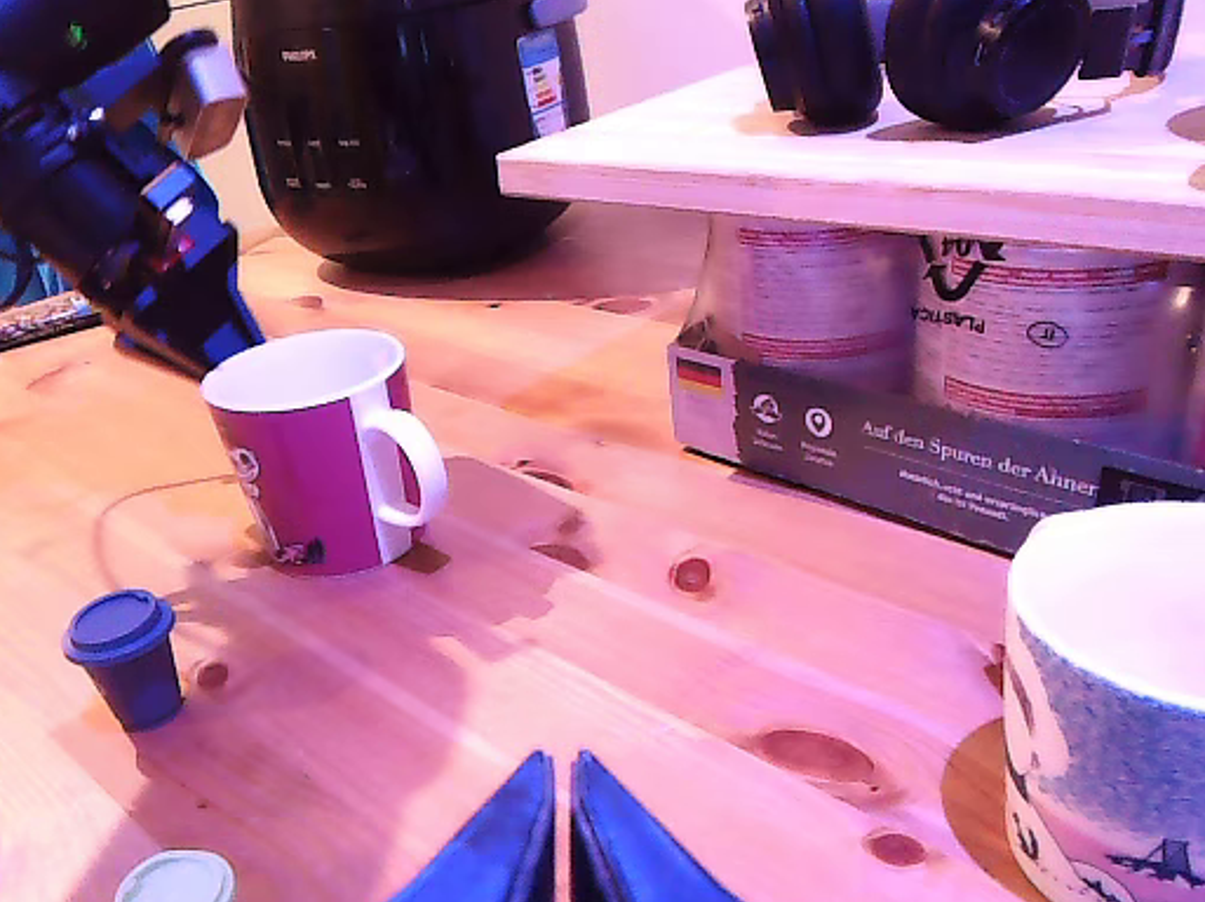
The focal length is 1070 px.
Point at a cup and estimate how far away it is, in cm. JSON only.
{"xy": [320, 447], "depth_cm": 42.7}
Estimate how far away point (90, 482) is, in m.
0.586
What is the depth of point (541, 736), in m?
0.362
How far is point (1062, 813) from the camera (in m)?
0.260
